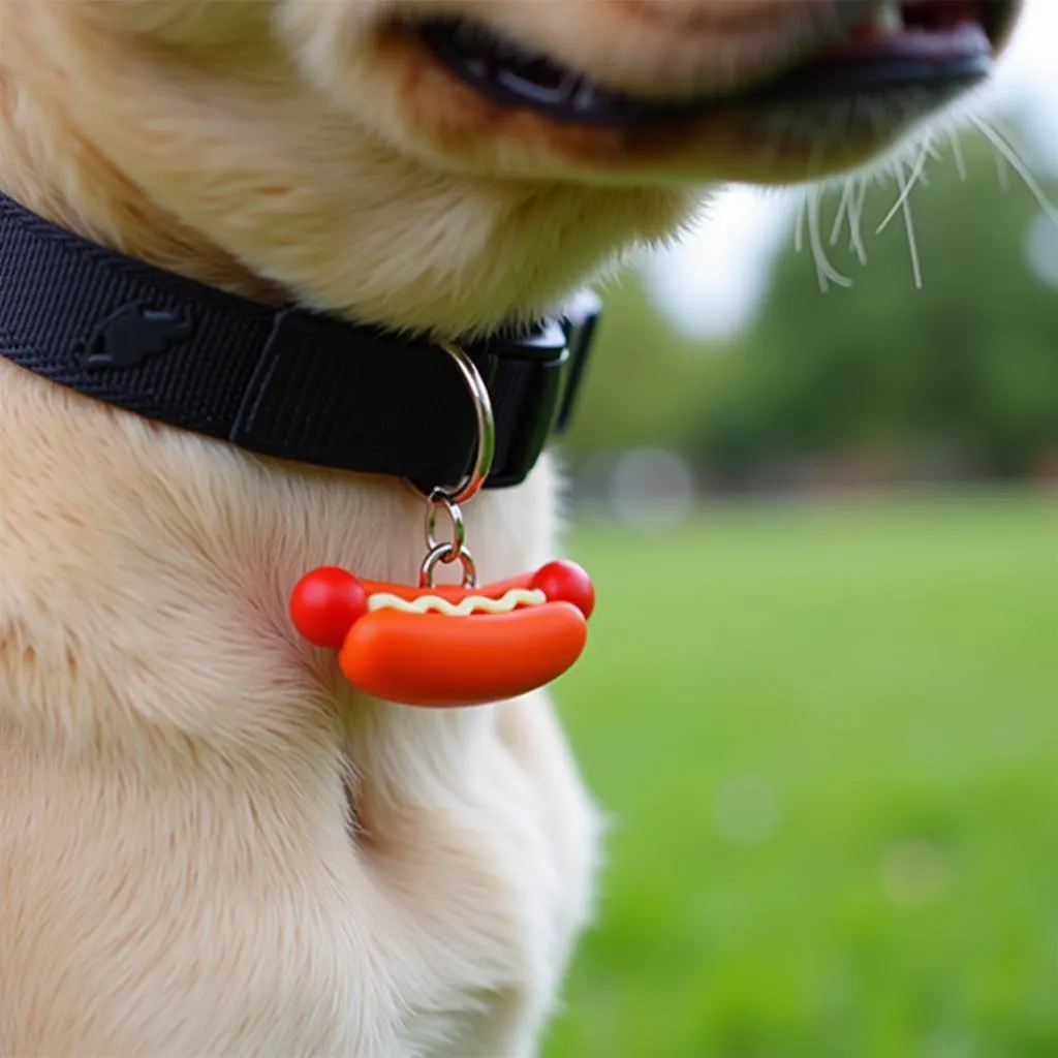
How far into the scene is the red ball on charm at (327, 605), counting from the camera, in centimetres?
30.5 centimetres.
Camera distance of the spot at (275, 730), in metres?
0.315 metres.
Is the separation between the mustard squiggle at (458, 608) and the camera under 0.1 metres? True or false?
False.
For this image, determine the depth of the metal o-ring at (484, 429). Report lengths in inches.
12.6 inches.
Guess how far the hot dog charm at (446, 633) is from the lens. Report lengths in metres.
0.302 metres.
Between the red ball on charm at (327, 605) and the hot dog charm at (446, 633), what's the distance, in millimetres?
18 millimetres.
